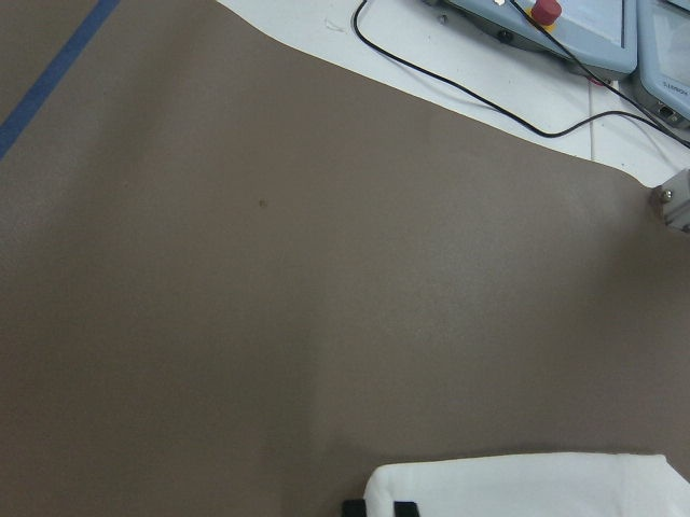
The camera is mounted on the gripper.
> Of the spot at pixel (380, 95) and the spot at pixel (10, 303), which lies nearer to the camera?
the spot at pixel (10, 303)
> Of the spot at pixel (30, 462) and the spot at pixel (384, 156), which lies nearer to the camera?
the spot at pixel (30, 462)
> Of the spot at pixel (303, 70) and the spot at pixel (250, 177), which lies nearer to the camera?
the spot at pixel (250, 177)
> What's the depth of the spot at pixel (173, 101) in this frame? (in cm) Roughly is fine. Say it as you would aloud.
twenty-seven centimetres
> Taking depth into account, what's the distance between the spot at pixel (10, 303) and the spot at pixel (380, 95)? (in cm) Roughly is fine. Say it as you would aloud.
twenty-three centimetres
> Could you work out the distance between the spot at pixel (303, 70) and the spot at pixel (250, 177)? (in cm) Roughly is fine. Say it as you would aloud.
nine centimetres
